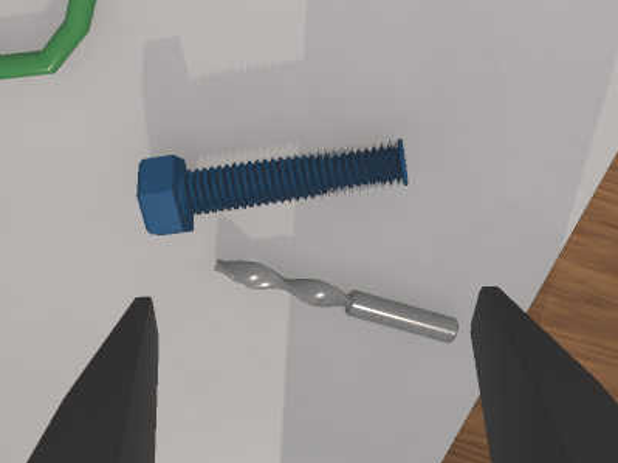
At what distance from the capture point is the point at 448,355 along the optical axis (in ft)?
0.755

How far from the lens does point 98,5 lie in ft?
0.604

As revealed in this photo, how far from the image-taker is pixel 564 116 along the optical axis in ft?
0.642

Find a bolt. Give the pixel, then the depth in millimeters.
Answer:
[256,183], 190 millimeters

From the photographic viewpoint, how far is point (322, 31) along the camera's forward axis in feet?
0.612

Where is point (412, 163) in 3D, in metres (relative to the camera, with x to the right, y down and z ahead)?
(0.026, -0.017, 0.202)

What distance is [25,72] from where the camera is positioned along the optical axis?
18.6 centimetres

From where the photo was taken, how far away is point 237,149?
0.201 metres

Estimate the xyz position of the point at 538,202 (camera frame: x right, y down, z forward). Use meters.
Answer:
(0.059, -0.008, 0.207)

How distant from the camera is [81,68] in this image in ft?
0.628

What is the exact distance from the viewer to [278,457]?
25.0cm
